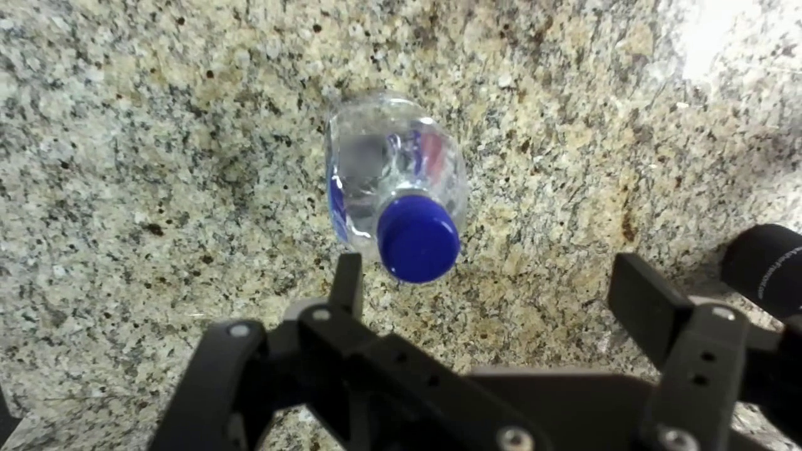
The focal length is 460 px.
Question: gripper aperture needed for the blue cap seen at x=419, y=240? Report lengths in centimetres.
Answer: 2.9 centimetres

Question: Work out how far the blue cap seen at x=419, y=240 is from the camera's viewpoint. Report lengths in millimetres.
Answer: 164 millimetres

